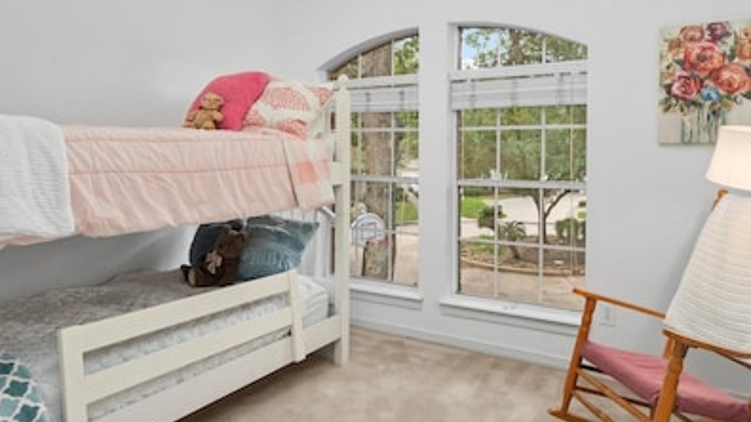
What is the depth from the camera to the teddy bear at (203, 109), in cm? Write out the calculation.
Edge pixels: (184, 119), (222, 119)
Actual span across the line of sight ≈ 20.1 cm
Span in pixels = 222 − 184 = 38 px
Focal length ≈ 560 px
Distance from the camera = focal length × actual span ÷ span in pixels = 560 × 20.1 ÷ 38 = 296.2 cm
